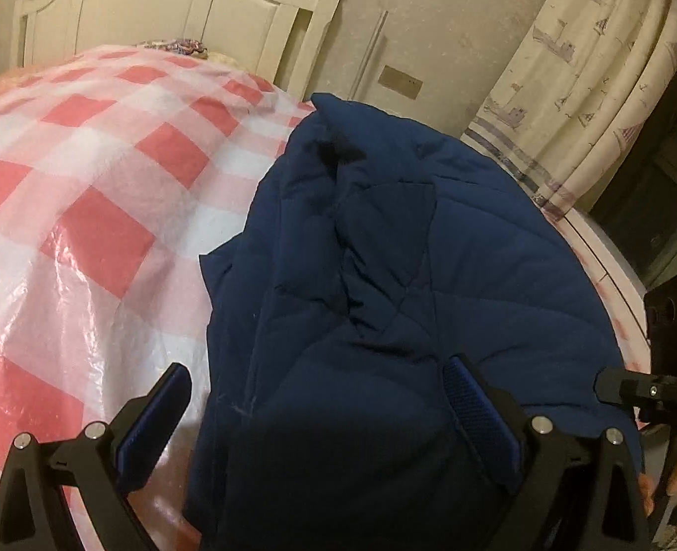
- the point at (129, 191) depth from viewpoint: 147 millimeters
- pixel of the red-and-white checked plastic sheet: (85, 185)
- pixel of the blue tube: not found
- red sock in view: no
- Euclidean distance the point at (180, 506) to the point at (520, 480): 117 millimeters
